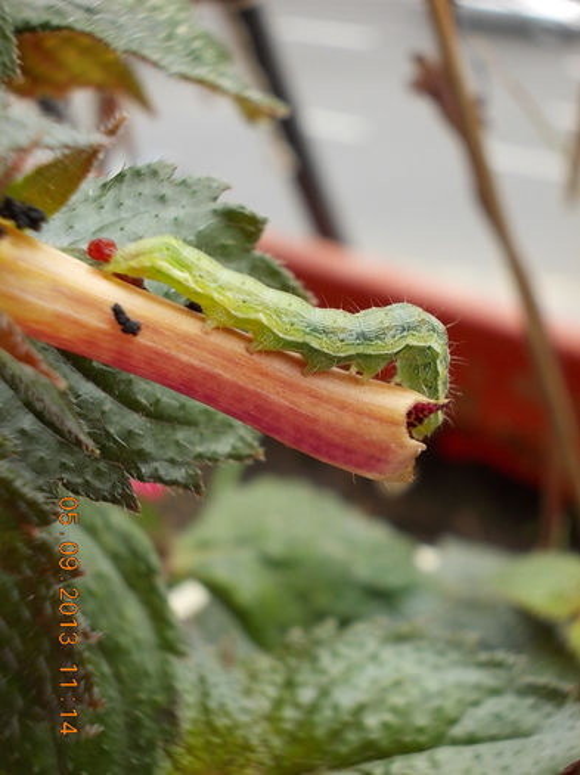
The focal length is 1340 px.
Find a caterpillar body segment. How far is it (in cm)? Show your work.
Pixel: (301, 319)
Edges: (115, 254), (446, 372)
Size in pixels = √((446 − 115)² + (372 − 254)²) = 351 px
Real size ≈ 2.9 cm
Depth = focal length × real size ÷ size in pixels = 1340 × 2.9 ÷ 351 = 11.1 cm
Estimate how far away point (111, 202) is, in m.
0.115
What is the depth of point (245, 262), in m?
0.122
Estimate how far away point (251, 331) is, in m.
0.109
